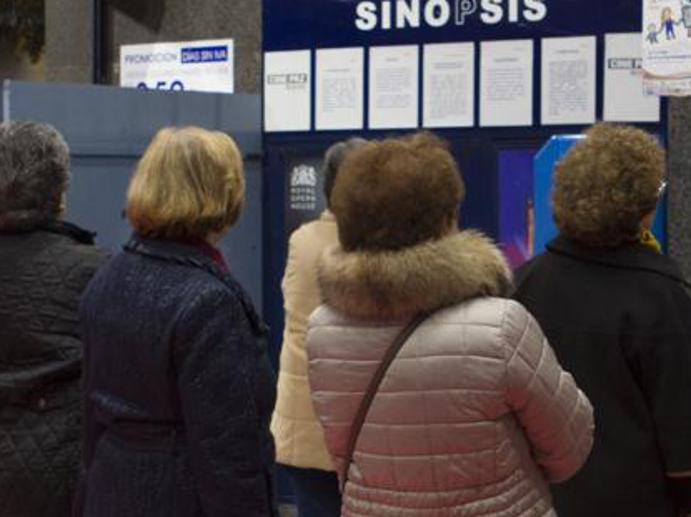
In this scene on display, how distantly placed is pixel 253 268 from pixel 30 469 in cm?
392

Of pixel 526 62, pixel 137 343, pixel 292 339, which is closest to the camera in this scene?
pixel 137 343

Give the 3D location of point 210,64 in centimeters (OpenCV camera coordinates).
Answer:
(-60, -87, 857)

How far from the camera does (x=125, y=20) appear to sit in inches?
351

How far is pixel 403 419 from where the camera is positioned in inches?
144

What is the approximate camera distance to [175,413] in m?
4.05

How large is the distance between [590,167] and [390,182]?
65cm

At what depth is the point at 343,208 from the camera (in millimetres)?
3745

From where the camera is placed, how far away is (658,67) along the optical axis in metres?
6.60

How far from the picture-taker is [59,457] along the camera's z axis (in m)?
4.49

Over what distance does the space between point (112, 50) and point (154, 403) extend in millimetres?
5150

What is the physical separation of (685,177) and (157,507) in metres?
3.01

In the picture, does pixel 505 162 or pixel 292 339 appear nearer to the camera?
pixel 292 339

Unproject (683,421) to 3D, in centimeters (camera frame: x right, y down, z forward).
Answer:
(73, 35, 408)

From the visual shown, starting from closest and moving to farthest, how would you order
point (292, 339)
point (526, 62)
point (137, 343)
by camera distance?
point (137, 343), point (292, 339), point (526, 62)

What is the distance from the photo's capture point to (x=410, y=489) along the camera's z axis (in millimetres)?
3683

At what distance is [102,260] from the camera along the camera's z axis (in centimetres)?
457

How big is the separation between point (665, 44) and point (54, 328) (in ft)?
9.44

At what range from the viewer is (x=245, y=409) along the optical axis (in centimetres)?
399

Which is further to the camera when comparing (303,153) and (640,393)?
(303,153)

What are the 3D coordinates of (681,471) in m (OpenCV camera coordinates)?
(0.73, 0.46, 4.08)

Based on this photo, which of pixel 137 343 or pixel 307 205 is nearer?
pixel 137 343

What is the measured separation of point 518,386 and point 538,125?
3904 mm
